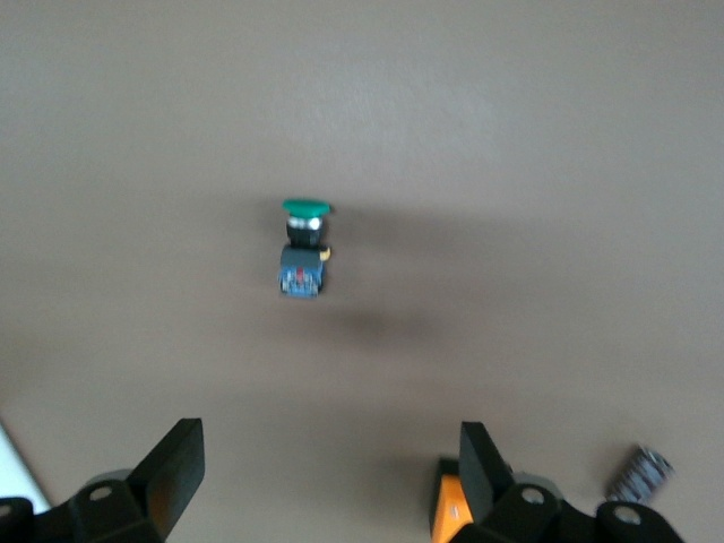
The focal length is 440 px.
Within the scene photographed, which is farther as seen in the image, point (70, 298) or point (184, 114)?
point (70, 298)

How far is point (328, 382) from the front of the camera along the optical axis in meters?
0.41

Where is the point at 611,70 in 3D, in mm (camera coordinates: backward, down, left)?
(-333, -156, -189)

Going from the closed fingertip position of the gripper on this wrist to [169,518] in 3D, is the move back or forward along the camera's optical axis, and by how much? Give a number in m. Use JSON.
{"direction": "back", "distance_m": 0.040}

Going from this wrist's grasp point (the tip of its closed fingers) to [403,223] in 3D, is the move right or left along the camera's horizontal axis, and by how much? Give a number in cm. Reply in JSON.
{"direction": "right", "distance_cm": 4.3}

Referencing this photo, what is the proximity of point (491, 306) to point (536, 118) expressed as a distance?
159 mm

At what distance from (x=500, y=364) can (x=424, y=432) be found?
3.87 inches

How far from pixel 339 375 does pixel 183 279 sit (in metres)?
0.17

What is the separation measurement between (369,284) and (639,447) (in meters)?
0.30

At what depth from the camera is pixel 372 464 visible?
43.1 cm

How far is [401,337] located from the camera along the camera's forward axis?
0.40 meters

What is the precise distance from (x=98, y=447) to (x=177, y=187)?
0.29 meters

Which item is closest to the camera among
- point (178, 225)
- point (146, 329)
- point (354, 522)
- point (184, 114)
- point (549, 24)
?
point (549, 24)

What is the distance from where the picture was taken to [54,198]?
0.38 m

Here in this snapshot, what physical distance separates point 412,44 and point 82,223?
32.3 cm

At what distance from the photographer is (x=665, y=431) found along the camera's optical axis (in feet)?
1.32

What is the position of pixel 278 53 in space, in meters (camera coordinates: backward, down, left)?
(-0.344, -0.174, 0.068)

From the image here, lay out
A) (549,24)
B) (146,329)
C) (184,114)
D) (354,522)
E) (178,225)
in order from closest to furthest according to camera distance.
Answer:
(549,24)
(184,114)
(178,225)
(146,329)
(354,522)

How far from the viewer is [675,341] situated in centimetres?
38.2

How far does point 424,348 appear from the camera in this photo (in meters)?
0.40

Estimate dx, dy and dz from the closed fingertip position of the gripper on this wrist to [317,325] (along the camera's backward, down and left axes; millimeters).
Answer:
(-235, -12, 32)

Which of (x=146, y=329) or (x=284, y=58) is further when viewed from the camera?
(x=146, y=329)

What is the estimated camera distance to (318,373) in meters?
0.41

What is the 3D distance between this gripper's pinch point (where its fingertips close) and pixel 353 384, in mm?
251

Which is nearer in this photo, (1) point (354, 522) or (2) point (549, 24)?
(2) point (549, 24)

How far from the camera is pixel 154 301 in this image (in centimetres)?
40.2

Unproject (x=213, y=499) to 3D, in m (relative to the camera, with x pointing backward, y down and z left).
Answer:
(-0.454, 0.236, 0.158)
